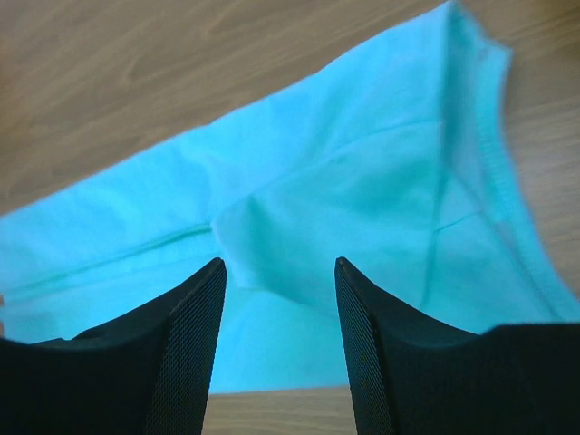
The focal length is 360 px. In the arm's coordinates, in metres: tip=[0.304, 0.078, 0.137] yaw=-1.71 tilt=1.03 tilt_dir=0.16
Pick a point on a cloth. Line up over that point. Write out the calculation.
Cloth: pixel (373, 163)
Going straight down, the gripper lands at: (357, 260)
Gap right in the image: about 0.017 m
Gap up in the image: about 0.063 m
Image right, in the arm's axes = (cos(yaw), sin(yaw)) = (cos(-1.71), sin(-1.71)) = (-0.139, -0.990)
Image up, in the arm's axes = (-sin(yaw), cos(yaw)) = (0.990, -0.139)
Move = gap right * image right + gap up * image up = 0.017 * (-0.139, -0.990) + 0.063 * (0.990, -0.139) = (0.060, -0.026) m
Target = tip + move = (0.304, 0.078) + (0.060, -0.026) = (0.364, 0.052) m
Distance to move = sqrt(0.060^2 + (-0.026)^2) = 0.065 m
Lined up before moving (within 0.02 m)? 0.065 >= 0.02, so no
